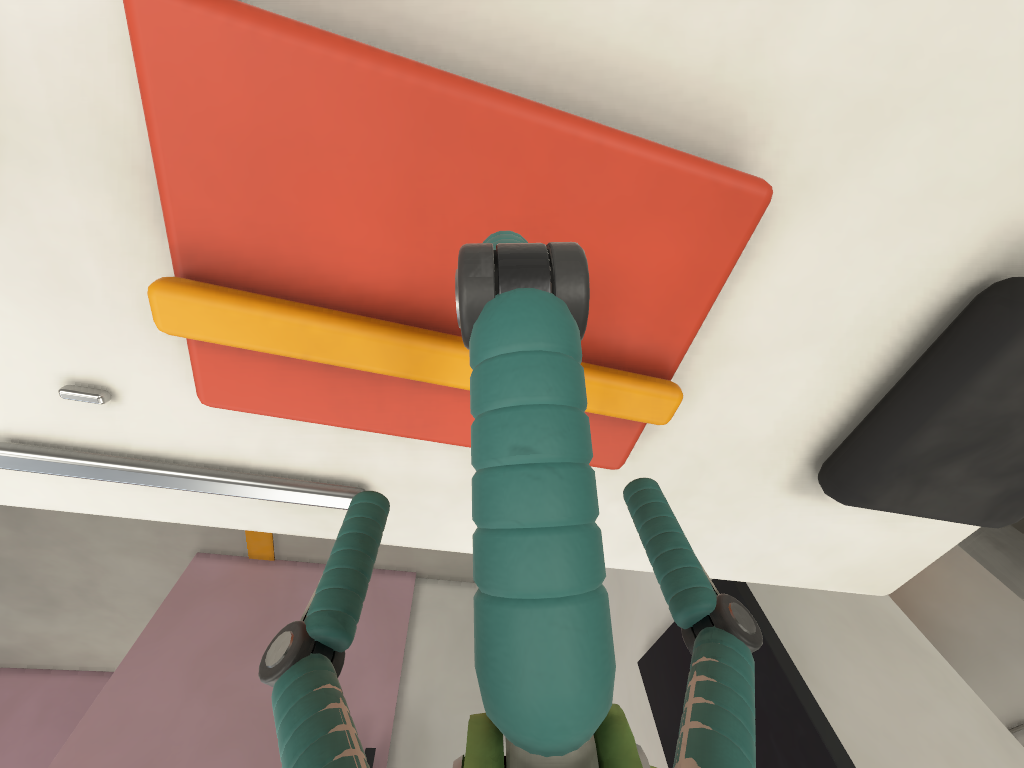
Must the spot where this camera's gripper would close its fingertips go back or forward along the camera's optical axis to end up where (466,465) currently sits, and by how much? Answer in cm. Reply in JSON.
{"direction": "forward", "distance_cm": 9.4}

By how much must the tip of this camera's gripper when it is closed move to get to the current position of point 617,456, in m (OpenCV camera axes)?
(0.054, 0.020, 0.063)

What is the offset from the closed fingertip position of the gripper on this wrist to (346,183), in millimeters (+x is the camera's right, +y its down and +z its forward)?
(-51, -80, -7)

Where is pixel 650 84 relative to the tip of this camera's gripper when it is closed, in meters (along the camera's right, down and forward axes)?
(0.050, -0.120, 0.004)

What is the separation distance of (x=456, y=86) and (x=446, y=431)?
12.7 centimetres

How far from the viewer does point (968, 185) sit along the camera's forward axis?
0.159 meters

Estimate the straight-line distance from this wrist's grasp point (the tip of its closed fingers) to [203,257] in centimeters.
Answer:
11.9

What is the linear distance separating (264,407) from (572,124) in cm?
16.0

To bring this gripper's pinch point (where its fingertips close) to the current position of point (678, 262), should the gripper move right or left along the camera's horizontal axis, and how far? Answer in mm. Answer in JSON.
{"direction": "right", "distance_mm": 63}

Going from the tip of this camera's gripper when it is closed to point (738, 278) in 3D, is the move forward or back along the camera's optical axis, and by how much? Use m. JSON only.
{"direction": "forward", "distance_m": 0.044}

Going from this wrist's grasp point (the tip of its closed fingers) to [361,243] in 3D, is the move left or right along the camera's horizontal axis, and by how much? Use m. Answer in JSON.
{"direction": "left", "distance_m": 0.050}

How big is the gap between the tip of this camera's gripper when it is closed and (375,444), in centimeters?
11.1

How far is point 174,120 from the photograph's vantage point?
0.111 metres

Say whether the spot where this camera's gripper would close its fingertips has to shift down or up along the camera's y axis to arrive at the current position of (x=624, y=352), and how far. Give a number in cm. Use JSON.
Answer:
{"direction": "up", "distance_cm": 3.0}

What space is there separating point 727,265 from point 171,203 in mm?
190

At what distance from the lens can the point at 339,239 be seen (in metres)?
0.131

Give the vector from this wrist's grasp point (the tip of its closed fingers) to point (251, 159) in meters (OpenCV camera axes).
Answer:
(-0.078, -0.085, -0.012)

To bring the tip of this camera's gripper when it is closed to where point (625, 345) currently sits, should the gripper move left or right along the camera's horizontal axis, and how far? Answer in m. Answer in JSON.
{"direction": "right", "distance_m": 0.049}

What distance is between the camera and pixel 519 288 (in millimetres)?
46

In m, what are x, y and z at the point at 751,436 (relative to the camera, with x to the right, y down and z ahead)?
(0.140, 0.031, 0.226)
